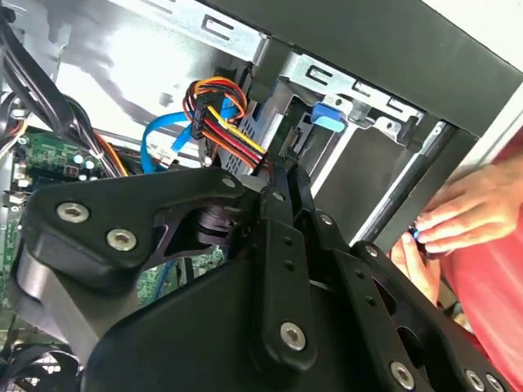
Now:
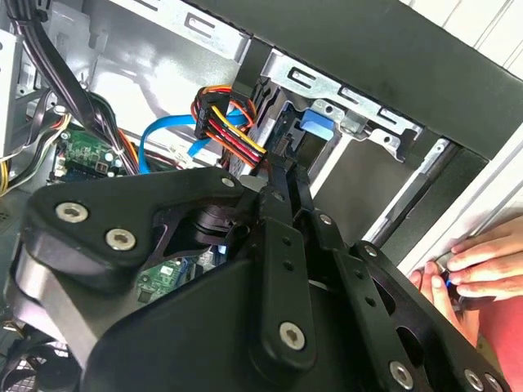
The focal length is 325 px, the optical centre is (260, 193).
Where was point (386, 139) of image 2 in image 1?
[389, 125]
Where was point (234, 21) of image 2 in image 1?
[256, 23]
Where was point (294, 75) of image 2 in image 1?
[312, 73]
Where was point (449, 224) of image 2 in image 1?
hidden
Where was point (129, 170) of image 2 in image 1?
[109, 172]
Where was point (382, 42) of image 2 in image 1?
[396, 36]
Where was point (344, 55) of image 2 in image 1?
[362, 52]
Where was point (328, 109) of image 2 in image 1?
[337, 102]
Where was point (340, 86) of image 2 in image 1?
[354, 80]
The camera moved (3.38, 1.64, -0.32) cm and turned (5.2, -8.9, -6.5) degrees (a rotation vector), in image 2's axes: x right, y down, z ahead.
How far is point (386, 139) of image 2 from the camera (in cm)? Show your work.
Match in image 1: (389, 125)
Lens distortion: small
Without the rotation = (389, 125) rotated by (-5.2, 8.9, 6.5) degrees = (455, 170)
Disparity in x = 455 - 386 = 69 px
Pixels from centre = 455 - 260 = 195 px
Depth = (focal length * move right - pixels from centre * move ahead) / disparity = (325 * 3.38 - 195 * (-0.32)) / 69 = (1098.5 - (-62.4)) / 69 = 1160.9 / 69 = 16.8 cm
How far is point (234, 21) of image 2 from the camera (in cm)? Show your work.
Match in image 1: (256, 23)
Lens distortion: small
Without the rotation = (256, 23) rotated by (-5.2, 8.9, 6.5) degrees = (323, 60)
Disparity in x = 323 - 234 = 89 px
Pixels from centre = 323 - 260 = 63 px
Depth = (focal length * move right - pixels from centre * move ahead) / disparity = (325 * 3.38 - 63 * (-0.32)) / 89 = (1098.5 - (-20.16)) / 89 = 1118.66 / 89 = 12.6 cm
